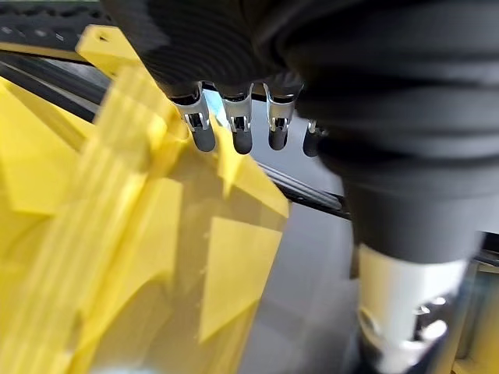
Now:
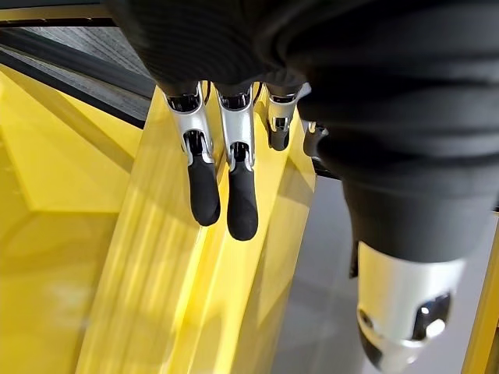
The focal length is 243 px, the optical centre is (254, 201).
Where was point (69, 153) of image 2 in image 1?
[56, 161]
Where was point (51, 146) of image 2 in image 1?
[39, 153]
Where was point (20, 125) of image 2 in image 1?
[13, 132]
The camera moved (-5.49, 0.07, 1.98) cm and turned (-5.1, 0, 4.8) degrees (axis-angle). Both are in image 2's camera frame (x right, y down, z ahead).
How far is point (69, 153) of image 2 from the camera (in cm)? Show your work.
In image 1: (56, 161)
Lens distortion: small
Corrected for the turn = (56, 161) rotated by (5.1, 0, -4.8) degrees = (49, 156)
Parallax in x = 49 − 69 = -20 px
Pixels from centre = 49 − 254 = -205 px
Depth = (focal length × move right − pixels from centre × move ahead) ÷ parallax = (243 × (-5.49) − (-205) × 1.98) ÷ (-20) = (-1334.07 − (-405.9)) ÷ (-20) = -928.17 ÷ (-20) = 46.4 cm
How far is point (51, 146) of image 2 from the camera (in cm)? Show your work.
In image 1: (39, 153)
Lens distortion: small
Corrected for the turn = (39, 153) rotated by (5.1, 0, -4.8) degrees = (31, 149)
Parallax in x = 31 − 51 = -20 px
Pixels from centre = 31 − 254 = -223 px
Depth = (focal length × move right − pixels from centre × move ahead) ÷ parallax = (243 × (-5.49) − (-223) × 1.98) ÷ (-20) = (-1334.07 − (-441.54)) ÷ (-20) = -892.53 ÷ (-20) = 44.6 cm
